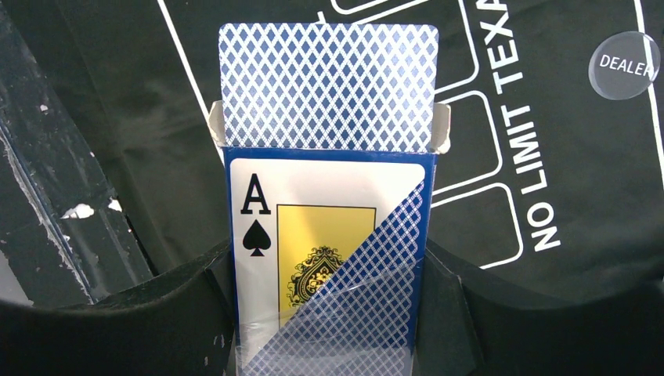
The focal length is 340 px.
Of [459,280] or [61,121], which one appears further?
[61,121]

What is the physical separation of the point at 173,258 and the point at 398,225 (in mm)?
257

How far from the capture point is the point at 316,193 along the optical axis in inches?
4.14

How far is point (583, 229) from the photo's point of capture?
291mm

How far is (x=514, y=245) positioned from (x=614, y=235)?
8.7 cm

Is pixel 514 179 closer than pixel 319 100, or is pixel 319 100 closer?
pixel 319 100

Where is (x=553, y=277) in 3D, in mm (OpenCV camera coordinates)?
(197, 77, 300)

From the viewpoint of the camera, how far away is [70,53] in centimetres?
27.0

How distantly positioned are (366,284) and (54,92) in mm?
313

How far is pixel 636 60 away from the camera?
0.862 ft

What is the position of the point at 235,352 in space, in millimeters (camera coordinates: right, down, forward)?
(-35, 58, 122)

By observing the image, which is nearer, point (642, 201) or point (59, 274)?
point (642, 201)

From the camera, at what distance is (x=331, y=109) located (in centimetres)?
9.9

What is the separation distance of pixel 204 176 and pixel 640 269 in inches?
15.34

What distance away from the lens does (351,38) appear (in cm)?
9.5

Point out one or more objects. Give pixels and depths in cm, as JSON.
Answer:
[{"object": "deck", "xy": [327, 78], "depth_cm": 9.7}, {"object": "card box", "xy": [329, 251], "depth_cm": 11.0}]

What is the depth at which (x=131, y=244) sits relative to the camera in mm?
304

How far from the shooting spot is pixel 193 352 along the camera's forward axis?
9.0 centimetres
